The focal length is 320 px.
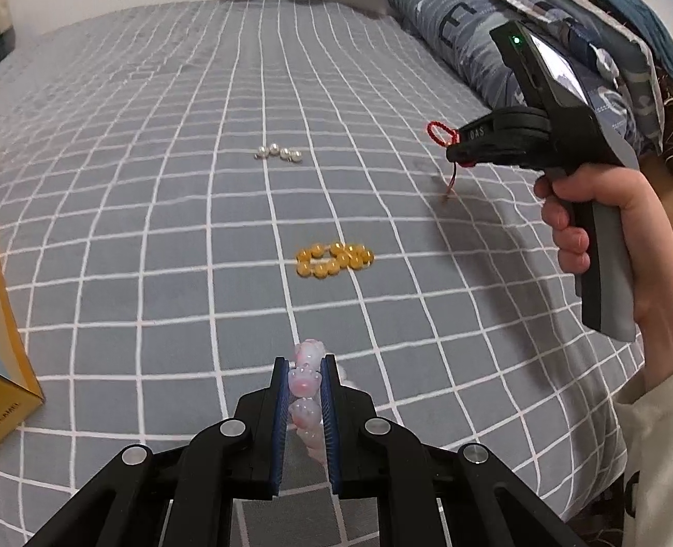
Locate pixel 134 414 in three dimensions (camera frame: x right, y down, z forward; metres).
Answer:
(-0.113, 0.079, 0.140)

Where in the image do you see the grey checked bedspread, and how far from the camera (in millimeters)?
[150,211], 223 millimeters

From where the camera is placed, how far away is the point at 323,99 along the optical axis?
423mm

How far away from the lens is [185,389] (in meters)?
0.158

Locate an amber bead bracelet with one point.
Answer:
(333, 260)

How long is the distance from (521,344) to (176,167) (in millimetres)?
347

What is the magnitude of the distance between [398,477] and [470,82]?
88.9 centimetres

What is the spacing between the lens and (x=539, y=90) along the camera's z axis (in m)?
0.144

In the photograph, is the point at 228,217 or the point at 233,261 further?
the point at 228,217

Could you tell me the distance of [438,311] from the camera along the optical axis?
9.05 inches

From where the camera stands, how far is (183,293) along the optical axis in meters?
0.191

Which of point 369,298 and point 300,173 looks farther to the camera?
point 300,173

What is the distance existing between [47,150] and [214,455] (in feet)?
1.423

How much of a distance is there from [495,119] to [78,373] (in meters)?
0.309

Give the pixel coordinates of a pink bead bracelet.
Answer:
(303,385)

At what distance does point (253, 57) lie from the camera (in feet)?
1.690

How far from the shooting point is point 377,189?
296 millimetres

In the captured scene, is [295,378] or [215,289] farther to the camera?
[215,289]

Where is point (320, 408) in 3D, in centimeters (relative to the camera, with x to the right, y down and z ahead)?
(-0.5, 4.8, 10.5)

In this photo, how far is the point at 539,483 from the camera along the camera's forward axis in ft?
0.519
